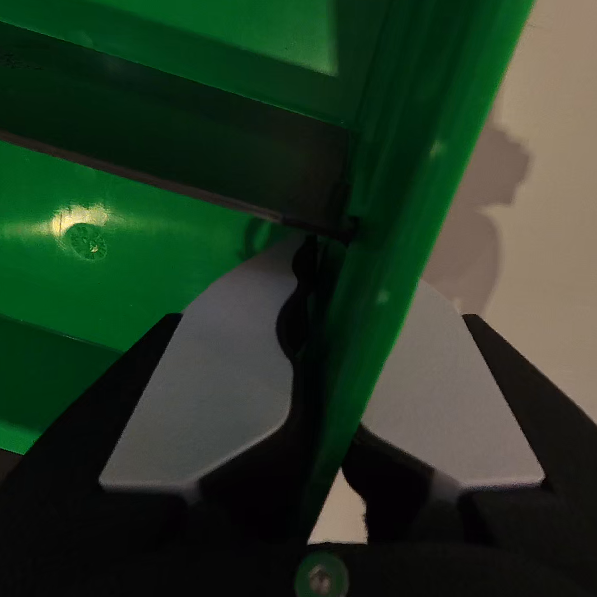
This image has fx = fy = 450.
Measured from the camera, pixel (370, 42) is 12 cm away.
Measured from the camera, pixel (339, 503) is 25 cm away.
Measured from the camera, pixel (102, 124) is 11 cm away.
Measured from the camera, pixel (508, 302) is 17 cm away.
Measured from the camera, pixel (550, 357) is 18 cm away.
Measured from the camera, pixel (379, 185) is 8 cm away.
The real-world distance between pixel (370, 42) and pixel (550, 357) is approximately 14 cm.
